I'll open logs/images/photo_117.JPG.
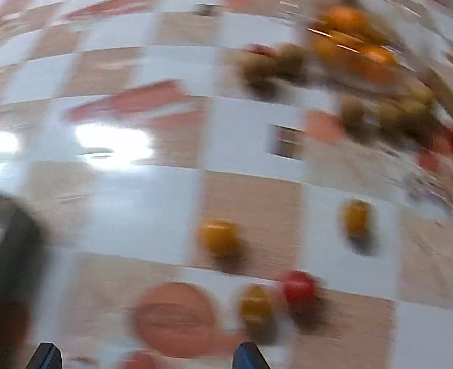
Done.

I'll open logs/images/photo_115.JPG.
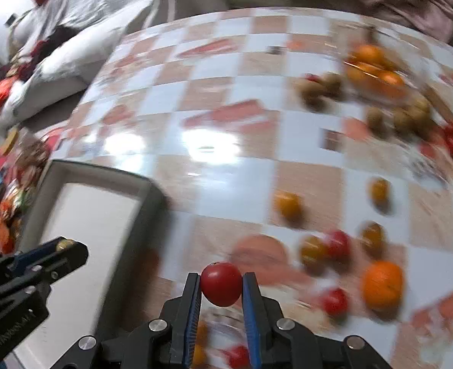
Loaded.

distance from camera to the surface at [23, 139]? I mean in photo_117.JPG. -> About 22.7 cm.
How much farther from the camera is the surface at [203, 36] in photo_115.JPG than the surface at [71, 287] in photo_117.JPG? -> 19.7 cm.
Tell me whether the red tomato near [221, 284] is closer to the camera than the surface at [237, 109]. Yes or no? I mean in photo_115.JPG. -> Yes.
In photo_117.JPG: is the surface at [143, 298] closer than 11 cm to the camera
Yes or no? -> No.
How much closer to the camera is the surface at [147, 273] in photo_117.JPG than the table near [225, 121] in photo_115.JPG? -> 7.8 cm.
